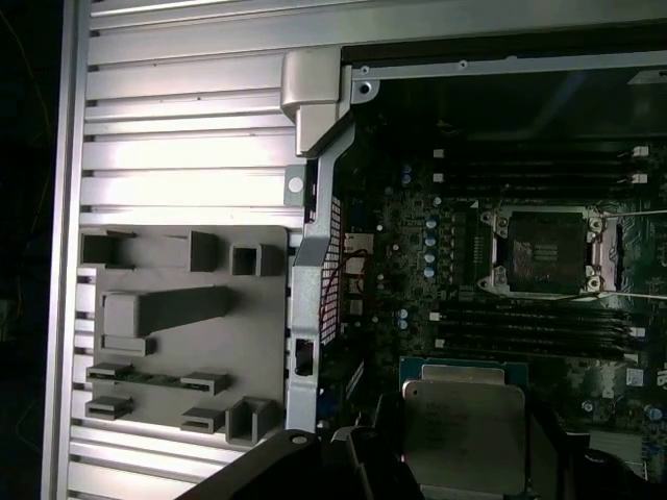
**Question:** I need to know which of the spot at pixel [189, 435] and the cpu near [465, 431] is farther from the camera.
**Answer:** The spot at pixel [189, 435]

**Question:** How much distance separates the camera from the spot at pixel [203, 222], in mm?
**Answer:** About 413 mm

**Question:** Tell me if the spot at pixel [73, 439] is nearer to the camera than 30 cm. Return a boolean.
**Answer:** False

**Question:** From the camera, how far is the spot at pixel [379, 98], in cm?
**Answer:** About 22.0 cm

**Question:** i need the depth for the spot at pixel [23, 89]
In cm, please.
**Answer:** About 145.6 cm

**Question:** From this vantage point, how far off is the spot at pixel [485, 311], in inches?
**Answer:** About 13.0 in

